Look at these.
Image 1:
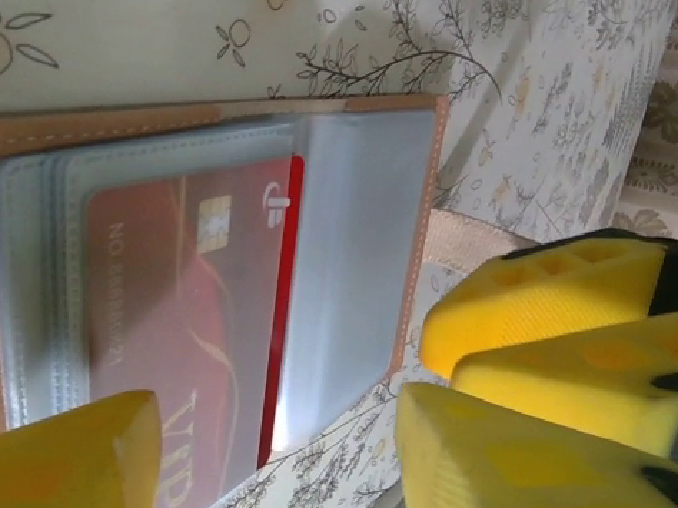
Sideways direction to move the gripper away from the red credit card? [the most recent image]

right

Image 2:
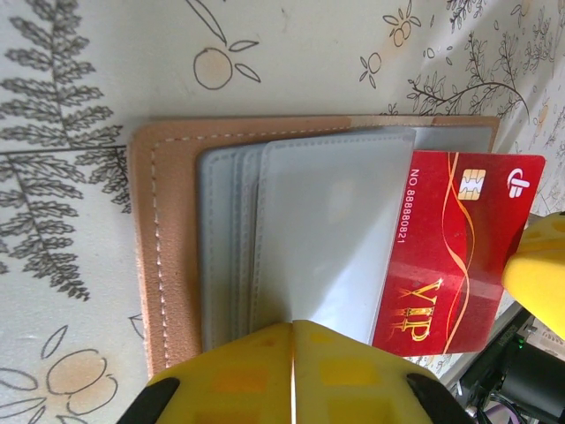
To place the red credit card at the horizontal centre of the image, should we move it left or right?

left

